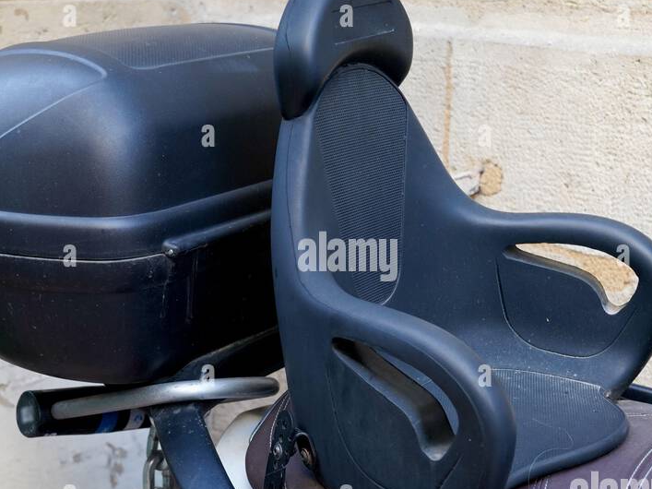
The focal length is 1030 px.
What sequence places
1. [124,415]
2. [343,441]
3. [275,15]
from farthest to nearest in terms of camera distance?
[275,15], [124,415], [343,441]

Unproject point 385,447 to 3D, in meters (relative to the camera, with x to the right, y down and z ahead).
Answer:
(0.07, 0.23, 1.17)

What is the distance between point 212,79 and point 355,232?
11.3 inches

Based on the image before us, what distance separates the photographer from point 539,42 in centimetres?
221

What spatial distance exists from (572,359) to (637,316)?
116 mm

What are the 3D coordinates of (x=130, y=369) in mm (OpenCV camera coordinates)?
(-258, 165, 1357)

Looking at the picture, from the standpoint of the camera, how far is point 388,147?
1.49 metres

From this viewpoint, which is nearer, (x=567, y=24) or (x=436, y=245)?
(x=436, y=245)

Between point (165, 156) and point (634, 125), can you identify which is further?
point (634, 125)

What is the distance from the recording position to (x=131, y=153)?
1.29m

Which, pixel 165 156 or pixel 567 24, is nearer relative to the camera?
pixel 165 156

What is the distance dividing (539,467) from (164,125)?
64 centimetres

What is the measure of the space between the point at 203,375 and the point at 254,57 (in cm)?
47

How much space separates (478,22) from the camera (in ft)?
7.80

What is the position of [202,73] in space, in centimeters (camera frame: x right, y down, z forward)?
(-17, -23, 143)

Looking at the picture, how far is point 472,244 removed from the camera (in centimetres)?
157

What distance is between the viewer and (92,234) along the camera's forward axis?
128cm

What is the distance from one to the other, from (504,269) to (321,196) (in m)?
0.39

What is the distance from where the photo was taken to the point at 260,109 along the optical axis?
146 centimetres

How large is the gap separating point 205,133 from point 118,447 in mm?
1309

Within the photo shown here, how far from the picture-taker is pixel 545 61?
2.19 metres

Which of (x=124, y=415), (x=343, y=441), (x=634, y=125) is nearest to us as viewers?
(x=343, y=441)

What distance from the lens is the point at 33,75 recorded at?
4.47 feet
